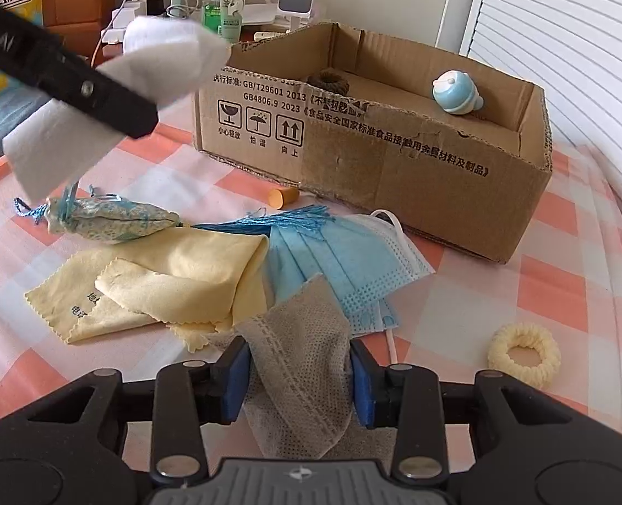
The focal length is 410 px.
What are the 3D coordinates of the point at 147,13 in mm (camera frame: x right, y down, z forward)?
(-374, -553, 775)

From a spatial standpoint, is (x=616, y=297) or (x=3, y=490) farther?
(x=616, y=297)

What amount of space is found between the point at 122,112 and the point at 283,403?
0.398 ft

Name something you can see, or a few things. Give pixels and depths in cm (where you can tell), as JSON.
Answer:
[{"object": "cream scrunchie", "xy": [524, 354], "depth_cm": 20.0}, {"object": "tasselled sachet", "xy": [111, 219], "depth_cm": 20.7}, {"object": "grey mesh cloth", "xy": [298, 326]}, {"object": "box", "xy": [369, 150], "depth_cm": 24.7}]

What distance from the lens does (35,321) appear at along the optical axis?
18.5cm

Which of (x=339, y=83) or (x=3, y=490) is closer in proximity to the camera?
(x=3, y=490)

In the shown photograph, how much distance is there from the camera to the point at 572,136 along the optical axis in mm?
498

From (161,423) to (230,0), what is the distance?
77.1cm

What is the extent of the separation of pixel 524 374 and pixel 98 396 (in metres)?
0.192

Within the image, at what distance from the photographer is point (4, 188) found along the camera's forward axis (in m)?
0.264

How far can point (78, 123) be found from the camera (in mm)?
133

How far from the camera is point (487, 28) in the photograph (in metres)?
0.770

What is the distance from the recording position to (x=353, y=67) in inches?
18.03

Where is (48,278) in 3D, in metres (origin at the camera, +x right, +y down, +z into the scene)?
(-0.156, 0.015, 0.207)

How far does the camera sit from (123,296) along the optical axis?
0.633 ft

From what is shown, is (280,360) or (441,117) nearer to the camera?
(280,360)

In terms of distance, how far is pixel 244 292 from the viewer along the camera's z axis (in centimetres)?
19.6

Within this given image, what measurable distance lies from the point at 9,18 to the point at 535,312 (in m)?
0.293
